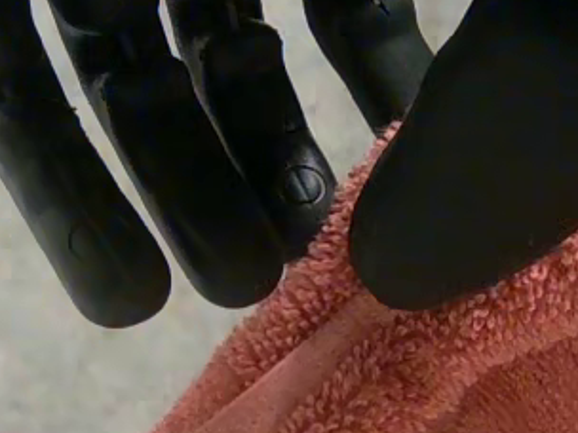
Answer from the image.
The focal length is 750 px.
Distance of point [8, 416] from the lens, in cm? 60.9 centimetres
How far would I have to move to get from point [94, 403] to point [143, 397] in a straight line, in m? 0.041 metres
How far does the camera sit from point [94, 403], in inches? 24.4 inches
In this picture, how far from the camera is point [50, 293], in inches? 24.3 inches
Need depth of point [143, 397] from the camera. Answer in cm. 62.4 centimetres
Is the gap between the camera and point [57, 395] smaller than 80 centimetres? yes
